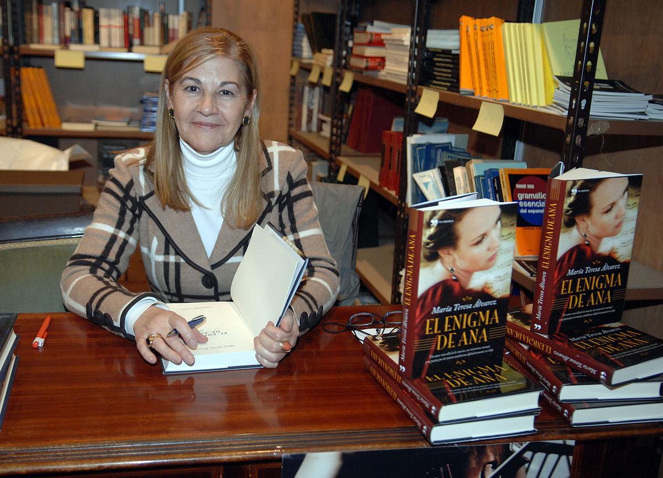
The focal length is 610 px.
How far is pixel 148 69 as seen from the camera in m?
3.41

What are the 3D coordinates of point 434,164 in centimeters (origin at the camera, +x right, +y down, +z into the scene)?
(36, -26, 214)

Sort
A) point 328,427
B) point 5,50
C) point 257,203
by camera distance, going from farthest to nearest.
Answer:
point 5,50, point 257,203, point 328,427

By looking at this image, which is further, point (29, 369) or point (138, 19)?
point (138, 19)

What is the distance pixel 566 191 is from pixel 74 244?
1.20 m

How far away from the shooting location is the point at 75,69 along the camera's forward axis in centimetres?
386

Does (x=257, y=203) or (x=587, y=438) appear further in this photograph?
(x=257, y=203)

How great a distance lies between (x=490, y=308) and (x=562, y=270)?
17 cm

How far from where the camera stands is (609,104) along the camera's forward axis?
1366 mm

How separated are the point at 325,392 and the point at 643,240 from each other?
1076mm

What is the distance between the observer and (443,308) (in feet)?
3.06

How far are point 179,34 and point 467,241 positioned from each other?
10.5 ft

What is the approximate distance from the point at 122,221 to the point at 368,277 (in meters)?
1.29

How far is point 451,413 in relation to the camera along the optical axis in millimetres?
887

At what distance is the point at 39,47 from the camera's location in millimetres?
3449

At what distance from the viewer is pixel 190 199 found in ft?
5.10

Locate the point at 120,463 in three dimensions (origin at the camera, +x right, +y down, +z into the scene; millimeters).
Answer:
(-286, 306, 832)

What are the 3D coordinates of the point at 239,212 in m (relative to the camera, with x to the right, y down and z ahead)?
(-0.23, -0.07, 1.55)

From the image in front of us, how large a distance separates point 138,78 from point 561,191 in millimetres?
3473

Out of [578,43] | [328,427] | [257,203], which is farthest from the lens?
[257,203]

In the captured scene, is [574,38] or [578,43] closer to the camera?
[578,43]

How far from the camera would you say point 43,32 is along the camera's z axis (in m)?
3.50

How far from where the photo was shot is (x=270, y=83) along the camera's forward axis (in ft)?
13.3
